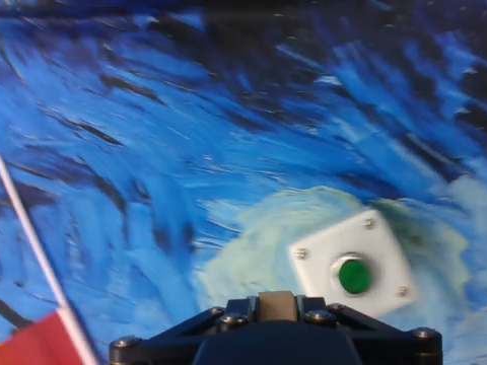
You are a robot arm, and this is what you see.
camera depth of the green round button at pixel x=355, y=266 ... 0.30 meters
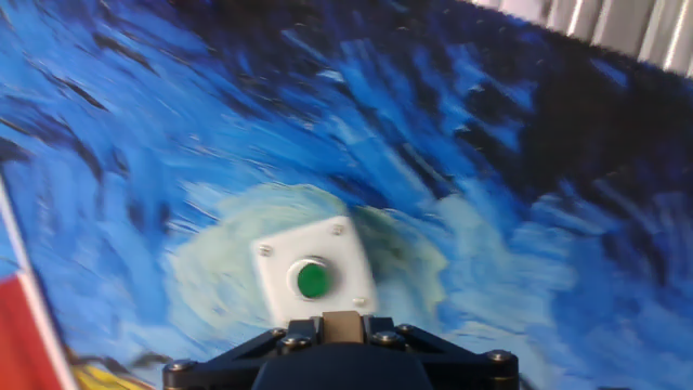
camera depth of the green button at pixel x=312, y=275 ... 0.31 meters
